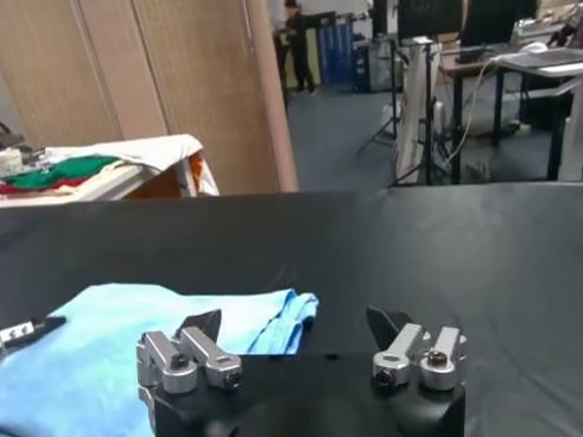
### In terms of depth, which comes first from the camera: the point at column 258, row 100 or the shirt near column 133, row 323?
The shirt near column 133, row 323

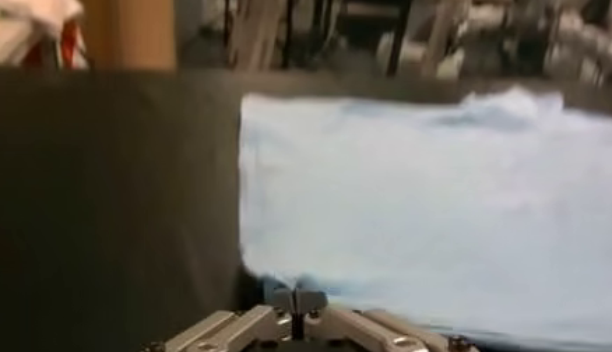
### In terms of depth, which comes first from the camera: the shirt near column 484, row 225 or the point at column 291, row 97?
The shirt near column 484, row 225

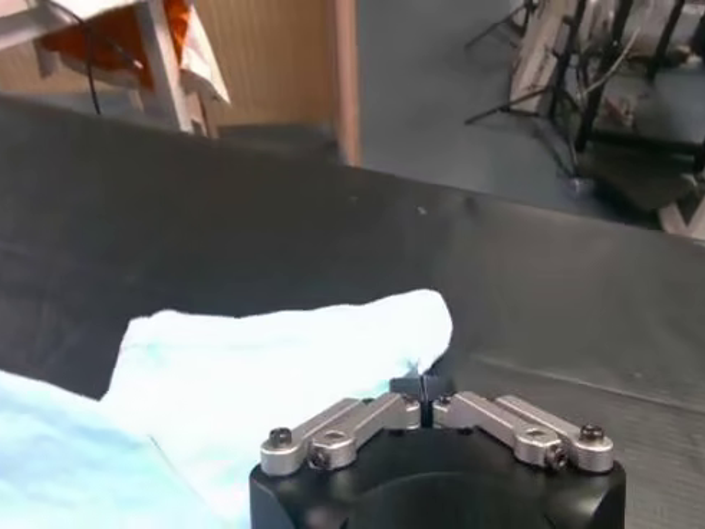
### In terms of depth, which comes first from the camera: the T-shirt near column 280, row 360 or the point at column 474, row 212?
The T-shirt near column 280, row 360

